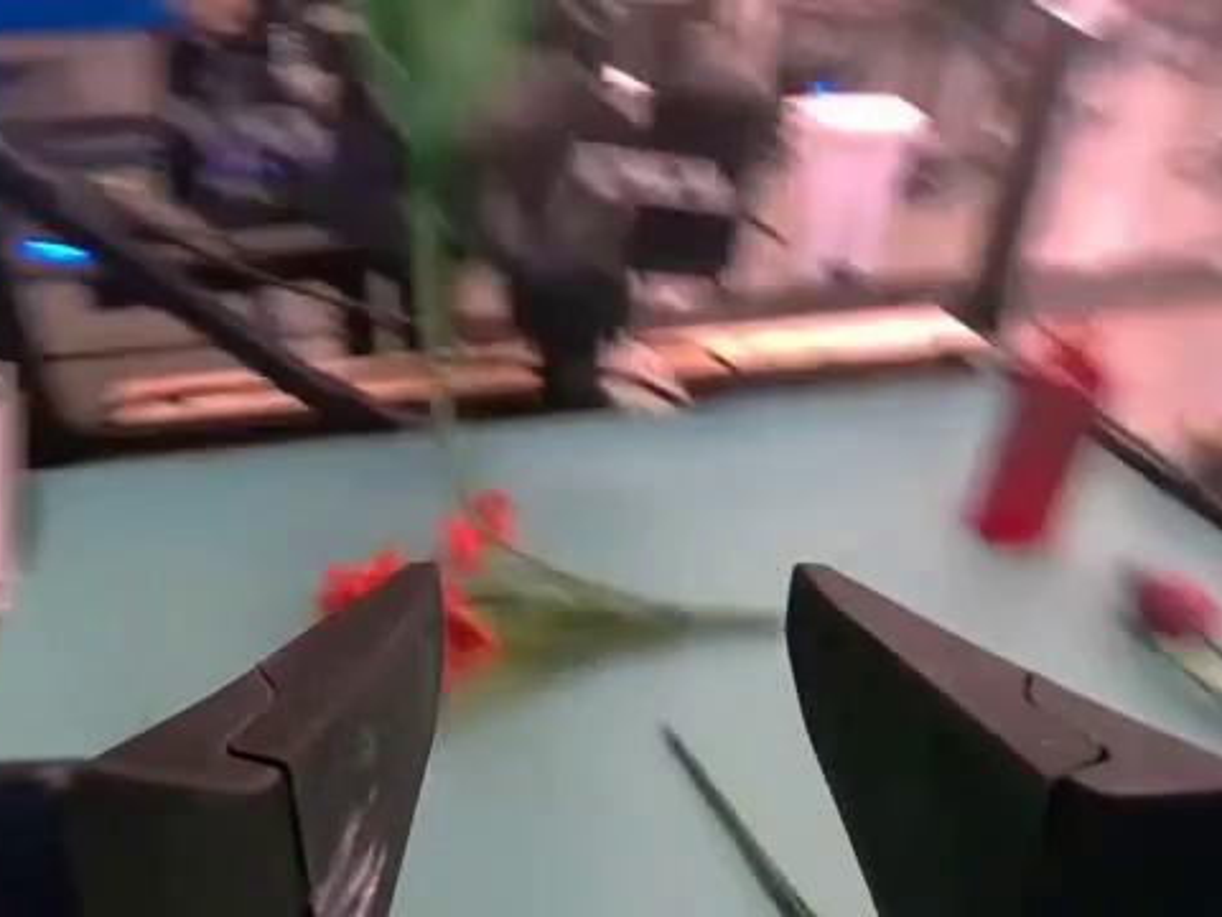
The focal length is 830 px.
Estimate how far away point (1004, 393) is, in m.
0.664
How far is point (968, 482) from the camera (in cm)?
57.0
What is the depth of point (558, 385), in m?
0.607
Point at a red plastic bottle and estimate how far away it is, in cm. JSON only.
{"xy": [1055, 380], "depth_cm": 45.9}
